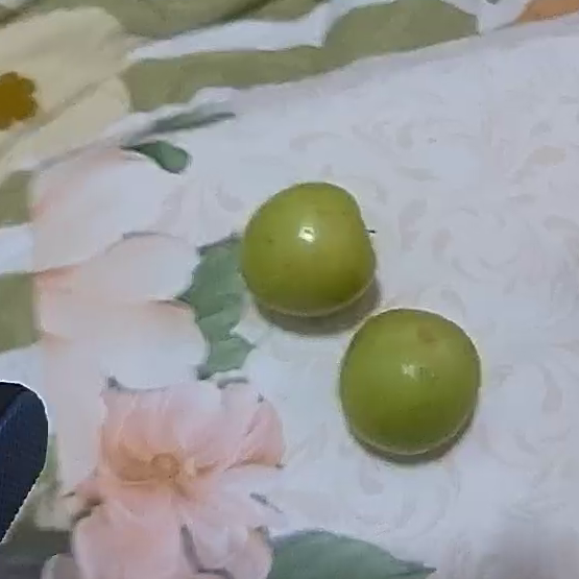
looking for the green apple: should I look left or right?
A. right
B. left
A. right
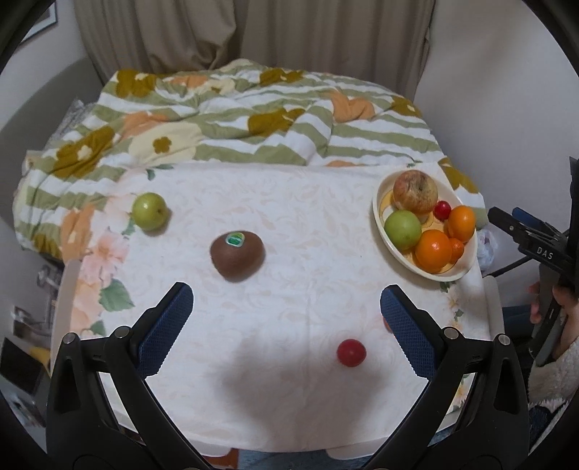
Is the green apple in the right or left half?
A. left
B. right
A. left
